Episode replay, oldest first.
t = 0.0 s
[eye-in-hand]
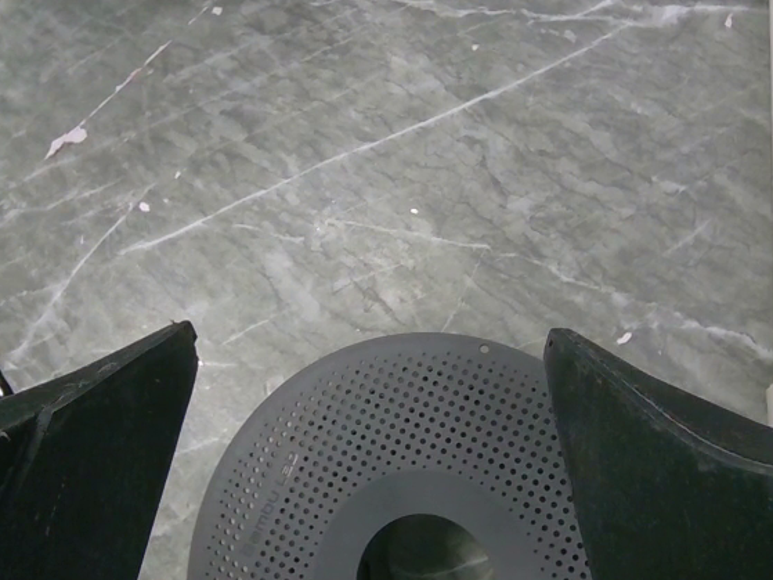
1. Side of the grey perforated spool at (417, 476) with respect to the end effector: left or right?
right
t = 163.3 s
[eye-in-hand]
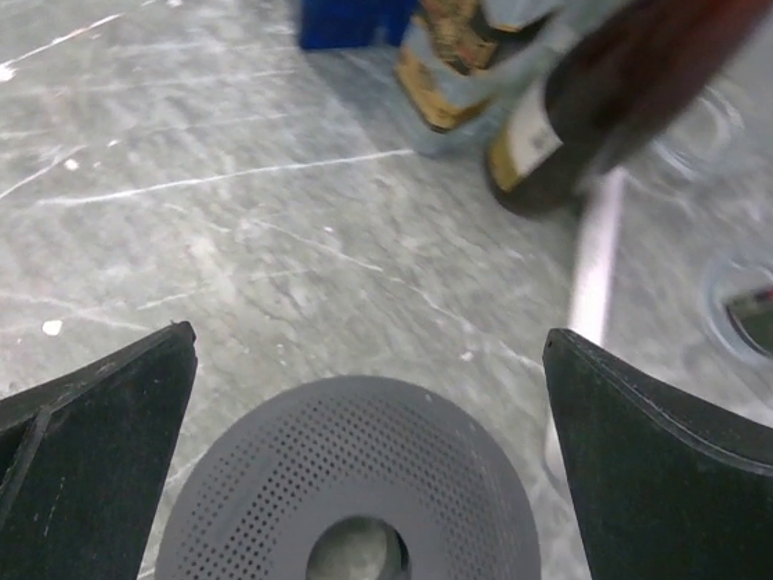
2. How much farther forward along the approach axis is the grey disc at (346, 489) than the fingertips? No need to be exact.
about 3 cm
